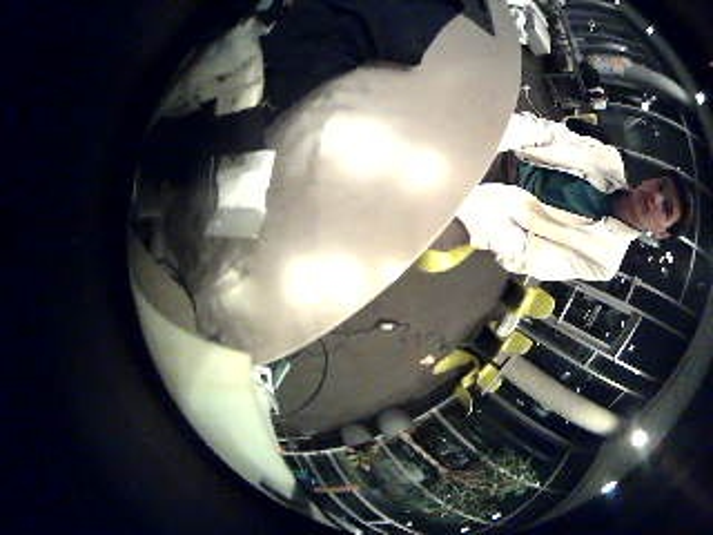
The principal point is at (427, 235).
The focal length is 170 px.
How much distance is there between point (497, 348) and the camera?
2327 mm

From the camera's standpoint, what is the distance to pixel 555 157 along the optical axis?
403 millimetres

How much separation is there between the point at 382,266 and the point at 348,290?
0.035 metres

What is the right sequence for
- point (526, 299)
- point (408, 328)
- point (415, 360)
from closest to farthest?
point (408, 328), point (415, 360), point (526, 299)

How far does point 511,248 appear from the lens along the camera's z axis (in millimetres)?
432

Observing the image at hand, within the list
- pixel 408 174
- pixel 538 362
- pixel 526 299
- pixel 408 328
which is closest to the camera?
pixel 408 174

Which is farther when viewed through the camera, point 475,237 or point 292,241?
point 475,237

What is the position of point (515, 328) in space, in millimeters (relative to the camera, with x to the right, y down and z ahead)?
(1927, 2037, 3103)

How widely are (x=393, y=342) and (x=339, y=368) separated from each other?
20.54 inches

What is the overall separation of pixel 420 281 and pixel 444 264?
2.206ft

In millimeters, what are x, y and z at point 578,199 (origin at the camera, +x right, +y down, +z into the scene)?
(430, -103, 368)

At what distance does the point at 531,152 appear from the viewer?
0.444 m

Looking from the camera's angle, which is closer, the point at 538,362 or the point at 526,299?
the point at 526,299

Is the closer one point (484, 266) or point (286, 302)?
point (286, 302)

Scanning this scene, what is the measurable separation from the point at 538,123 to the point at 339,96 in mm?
570

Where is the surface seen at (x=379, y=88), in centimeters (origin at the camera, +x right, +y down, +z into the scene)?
(-3.5, -10.7, 9.3)

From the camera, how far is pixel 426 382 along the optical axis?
2018 mm

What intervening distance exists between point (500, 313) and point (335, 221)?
3.302 meters

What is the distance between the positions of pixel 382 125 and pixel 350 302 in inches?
5.61

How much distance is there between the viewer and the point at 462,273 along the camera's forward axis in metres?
1.564

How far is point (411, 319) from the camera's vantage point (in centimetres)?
133.6

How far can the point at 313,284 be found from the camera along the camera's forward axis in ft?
0.350

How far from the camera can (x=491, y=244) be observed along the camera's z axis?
440mm
